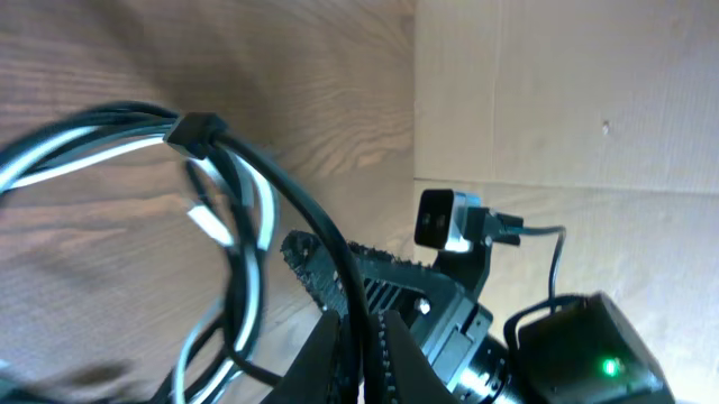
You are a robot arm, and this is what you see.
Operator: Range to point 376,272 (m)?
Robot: I'd say 0.192 meters.
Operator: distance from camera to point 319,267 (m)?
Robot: Looks like 0.182 meters.
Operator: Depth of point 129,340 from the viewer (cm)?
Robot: Roughly 27.8 centimeters.
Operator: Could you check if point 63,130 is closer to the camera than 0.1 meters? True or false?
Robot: False
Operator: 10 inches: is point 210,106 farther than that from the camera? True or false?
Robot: True
